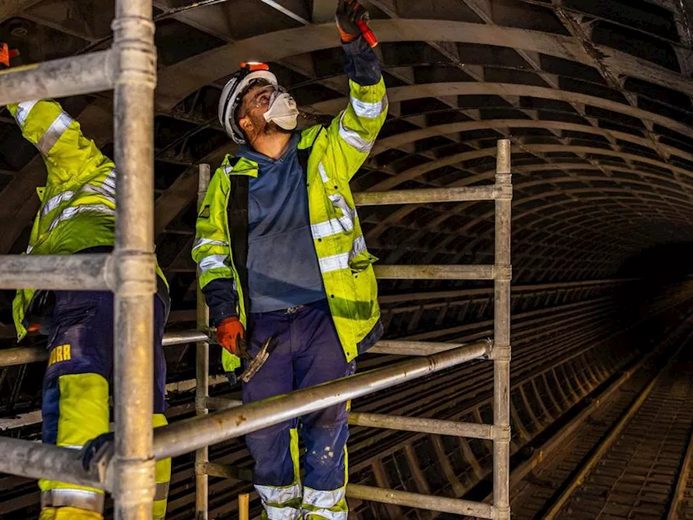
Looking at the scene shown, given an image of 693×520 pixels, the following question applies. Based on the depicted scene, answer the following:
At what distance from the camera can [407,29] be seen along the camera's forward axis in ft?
23.4

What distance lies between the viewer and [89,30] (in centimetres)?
628

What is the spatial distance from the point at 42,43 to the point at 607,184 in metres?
12.4

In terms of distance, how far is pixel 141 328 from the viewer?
1663 mm

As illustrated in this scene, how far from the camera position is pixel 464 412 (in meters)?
14.4

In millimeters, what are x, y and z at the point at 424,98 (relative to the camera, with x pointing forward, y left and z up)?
(10024, -917, 1905)

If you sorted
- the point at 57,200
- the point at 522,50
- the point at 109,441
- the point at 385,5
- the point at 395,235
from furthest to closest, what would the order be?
the point at 395,235 → the point at 522,50 → the point at 385,5 → the point at 57,200 → the point at 109,441

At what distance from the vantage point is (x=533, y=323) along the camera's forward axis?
69.8 ft

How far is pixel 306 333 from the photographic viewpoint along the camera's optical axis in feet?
11.4

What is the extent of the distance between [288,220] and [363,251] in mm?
347

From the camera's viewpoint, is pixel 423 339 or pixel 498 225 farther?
pixel 423 339

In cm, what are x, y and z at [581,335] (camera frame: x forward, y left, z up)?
(2585, -706, -227)

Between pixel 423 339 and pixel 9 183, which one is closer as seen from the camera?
pixel 9 183

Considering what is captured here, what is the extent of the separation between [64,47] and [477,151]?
24.1 feet

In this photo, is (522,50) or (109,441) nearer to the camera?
(109,441)

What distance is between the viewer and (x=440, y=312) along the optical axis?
18.4m

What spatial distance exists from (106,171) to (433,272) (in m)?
1.62

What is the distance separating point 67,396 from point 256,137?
1.46 meters

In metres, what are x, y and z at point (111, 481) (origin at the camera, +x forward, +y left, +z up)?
(1.65, 0.46, -0.44)

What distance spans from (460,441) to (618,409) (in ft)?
22.2

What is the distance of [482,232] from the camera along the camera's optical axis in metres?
18.7

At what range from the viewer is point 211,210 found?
3.52 meters

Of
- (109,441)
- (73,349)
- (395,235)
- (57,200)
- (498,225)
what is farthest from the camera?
(395,235)
